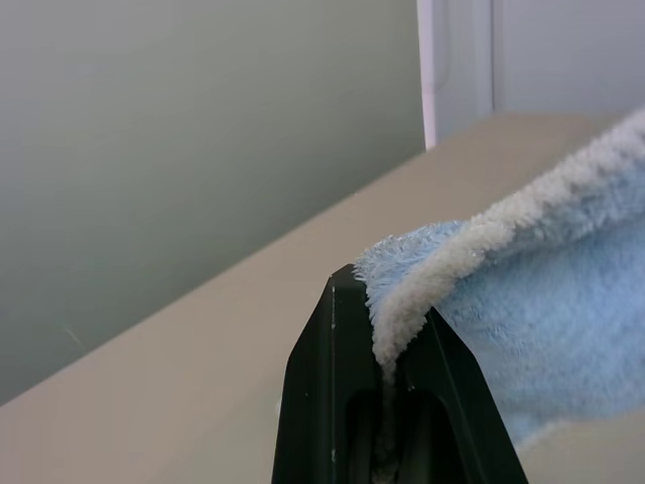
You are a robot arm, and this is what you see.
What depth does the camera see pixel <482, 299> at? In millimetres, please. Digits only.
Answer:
79
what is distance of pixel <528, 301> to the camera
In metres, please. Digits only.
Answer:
0.081
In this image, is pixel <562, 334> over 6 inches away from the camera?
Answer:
no
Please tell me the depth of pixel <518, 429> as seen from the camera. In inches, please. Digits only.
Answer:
3.6
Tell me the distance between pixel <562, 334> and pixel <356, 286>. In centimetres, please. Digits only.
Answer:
4.6
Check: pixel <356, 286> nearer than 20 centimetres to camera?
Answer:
yes
